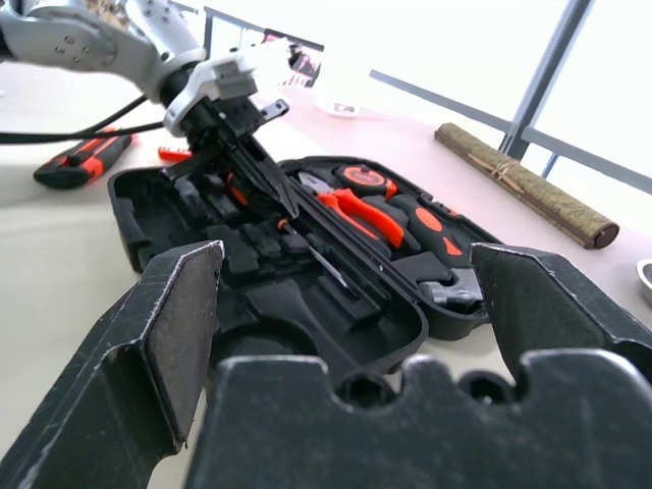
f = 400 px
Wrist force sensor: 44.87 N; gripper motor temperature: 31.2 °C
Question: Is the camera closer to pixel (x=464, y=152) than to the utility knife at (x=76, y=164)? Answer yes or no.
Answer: No.

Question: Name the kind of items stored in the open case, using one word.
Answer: Tools

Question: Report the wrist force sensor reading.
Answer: The wrist force sensor reads 44.87 N.

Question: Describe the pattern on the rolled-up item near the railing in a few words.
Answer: Mottled green and brown

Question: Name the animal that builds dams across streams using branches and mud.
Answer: The beaver

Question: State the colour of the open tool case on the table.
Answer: The open tool case is black.

